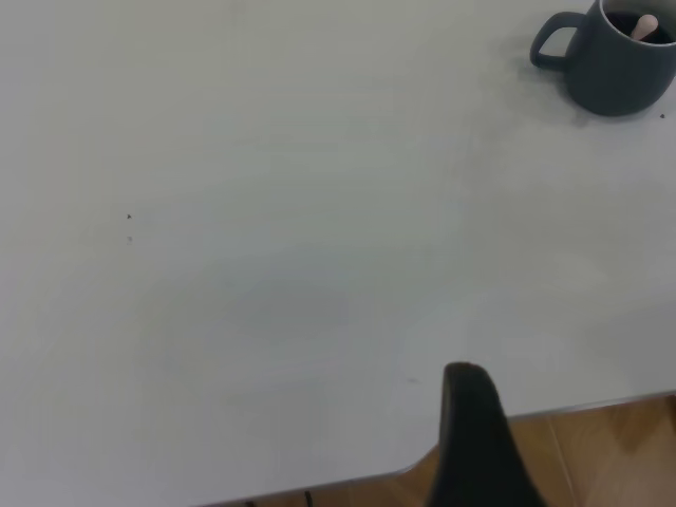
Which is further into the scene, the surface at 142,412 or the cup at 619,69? That's the cup at 619,69.
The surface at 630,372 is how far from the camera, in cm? Approximately 48.5 cm.
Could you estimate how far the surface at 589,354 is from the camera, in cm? Around 49.0 cm.
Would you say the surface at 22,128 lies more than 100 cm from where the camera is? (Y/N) N.
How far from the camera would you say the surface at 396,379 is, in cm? It's roughly 47.8 cm from the lens.
